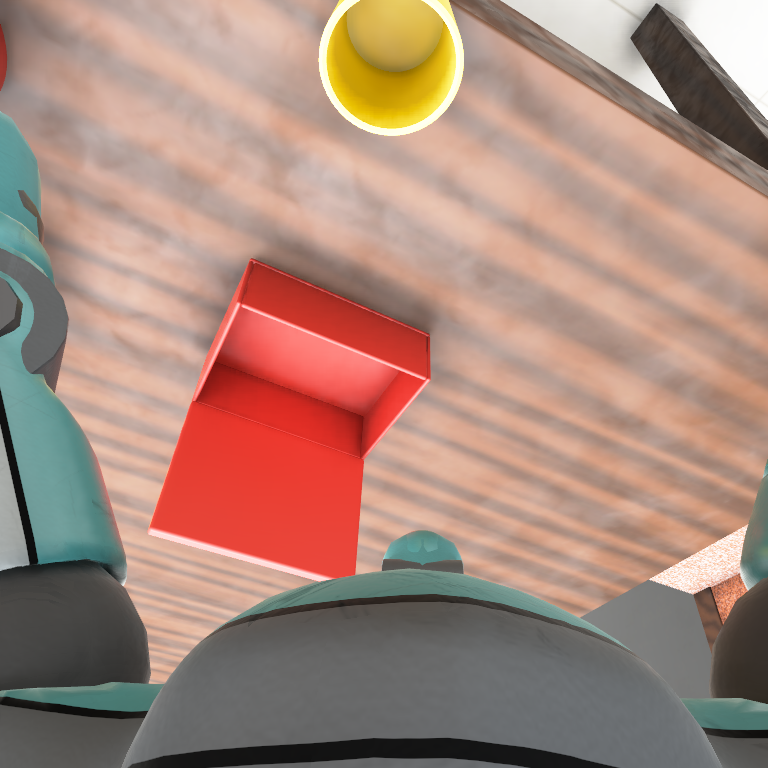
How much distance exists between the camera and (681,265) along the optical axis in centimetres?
39.5

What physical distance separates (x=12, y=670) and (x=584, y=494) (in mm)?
565

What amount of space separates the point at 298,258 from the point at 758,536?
0.363 meters

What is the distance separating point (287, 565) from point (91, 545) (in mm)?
344

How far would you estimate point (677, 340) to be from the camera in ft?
1.439

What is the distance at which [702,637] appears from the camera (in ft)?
5.836

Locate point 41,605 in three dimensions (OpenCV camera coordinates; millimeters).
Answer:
(-30, 19, 57)

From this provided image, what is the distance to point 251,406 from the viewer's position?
0.456 m

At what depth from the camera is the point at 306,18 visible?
304mm

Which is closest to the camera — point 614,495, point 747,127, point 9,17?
point 9,17

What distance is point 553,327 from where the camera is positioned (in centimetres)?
43.5

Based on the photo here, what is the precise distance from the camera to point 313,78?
32.4cm

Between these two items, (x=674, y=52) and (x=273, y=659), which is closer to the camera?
(x=273, y=659)

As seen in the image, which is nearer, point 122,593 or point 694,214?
point 122,593

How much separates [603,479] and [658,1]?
0.780 m

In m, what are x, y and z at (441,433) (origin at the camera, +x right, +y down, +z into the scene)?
(0.046, 0.040, 0.520)

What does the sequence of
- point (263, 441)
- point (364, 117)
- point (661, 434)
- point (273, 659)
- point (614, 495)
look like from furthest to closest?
point (614, 495) → point (661, 434) → point (263, 441) → point (364, 117) → point (273, 659)

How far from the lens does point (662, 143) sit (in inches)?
13.41

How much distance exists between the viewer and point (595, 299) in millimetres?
416

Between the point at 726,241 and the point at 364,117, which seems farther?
the point at 726,241

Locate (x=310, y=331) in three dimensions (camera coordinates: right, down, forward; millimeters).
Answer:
(-44, -31, 387)

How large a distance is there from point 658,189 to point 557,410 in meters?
0.187

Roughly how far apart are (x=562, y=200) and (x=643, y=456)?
0.257 m
